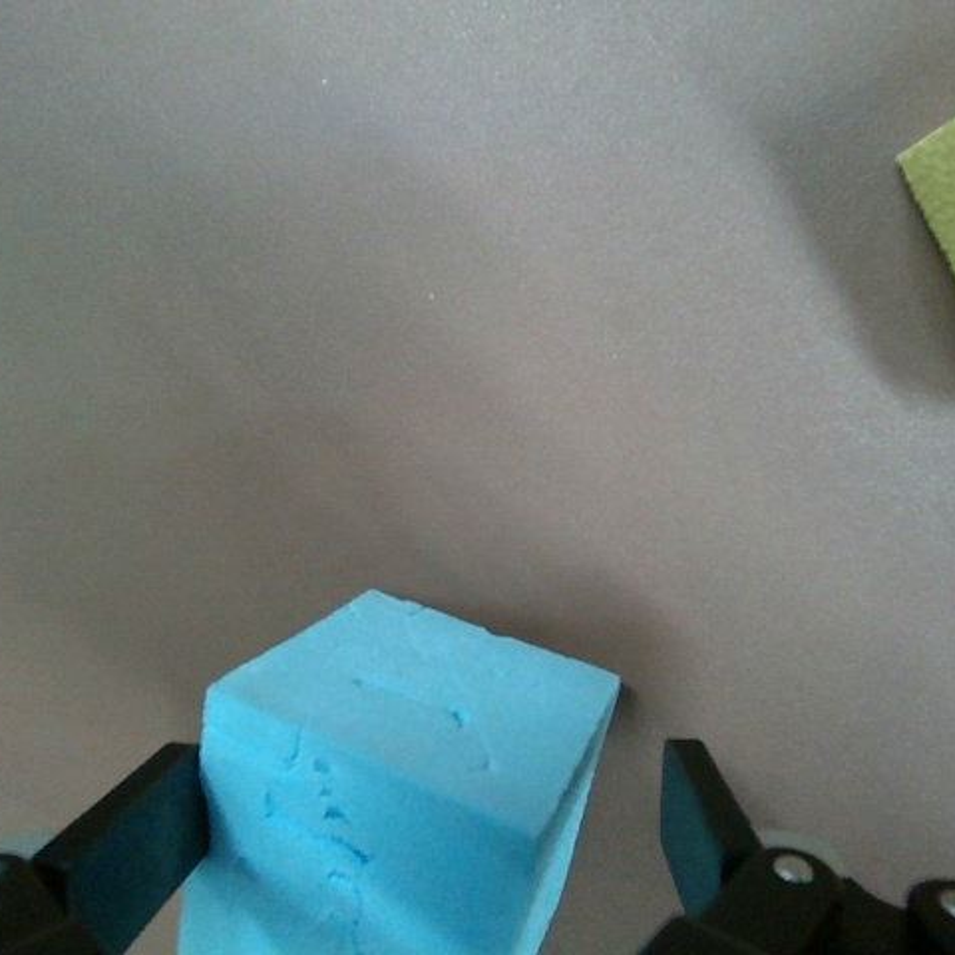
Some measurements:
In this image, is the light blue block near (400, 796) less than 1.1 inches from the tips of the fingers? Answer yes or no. No.
